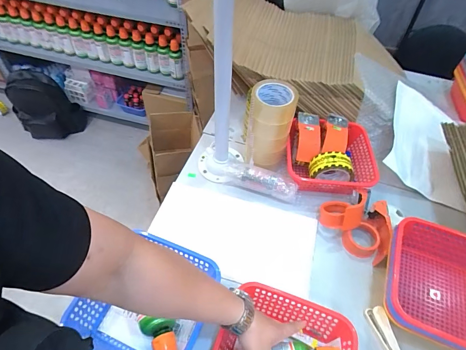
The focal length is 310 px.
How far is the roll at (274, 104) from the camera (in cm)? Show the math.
Opposite edges: (250, 101), (297, 101)
Physical span ≈ 10.7 cm
Span in the image = 297 − 250 = 47 px
Distance from the camera = focal length × physical span ÷ span in the image = 310 × 10.7 ÷ 47 = 70.6 cm
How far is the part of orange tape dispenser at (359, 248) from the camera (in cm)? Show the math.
Opposite edges: (341, 239), (380, 239)
Physical span ≈ 8.9 cm
Span in the image = 380 − 341 = 39 px
Distance from the camera = focal length × physical span ÷ span in the image = 310 × 8.9 ÷ 39 = 70.7 cm
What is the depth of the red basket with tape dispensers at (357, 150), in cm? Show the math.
Opposite edges: (286, 162), (376, 162)
Physical span ≈ 23.9 cm
Span in the image = 376 − 286 = 90 px
Distance from the camera = focal length × physical span ÷ span in the image = 310 × 23.9 ÷ 90 = 82.3 cm
